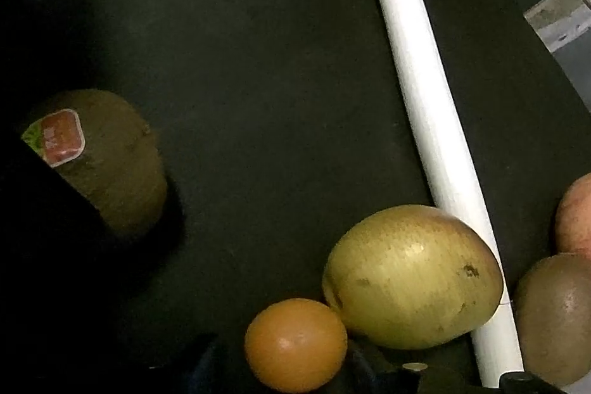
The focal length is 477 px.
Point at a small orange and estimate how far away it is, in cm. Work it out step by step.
Location: (295, 344)
Edges: (248, 362), (345, 330)
Size in pixels = √((345 − 248)² + (362 − 330)²) = 102 px
Real size ≈ 3.5 cm
Distance from the camera = focal length × real size / size in pixels = 477 × 3.5 / 102 = 16.4 cm
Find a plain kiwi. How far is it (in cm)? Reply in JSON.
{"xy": [562, 315], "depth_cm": 18.8}
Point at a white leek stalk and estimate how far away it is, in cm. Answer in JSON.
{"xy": [439, 151], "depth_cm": 20.3}
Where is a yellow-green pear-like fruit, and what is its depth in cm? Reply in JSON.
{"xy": [413, 274], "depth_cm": 15.2}
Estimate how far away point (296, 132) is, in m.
0.202
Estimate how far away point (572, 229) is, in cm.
22.1
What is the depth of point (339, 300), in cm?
16.6
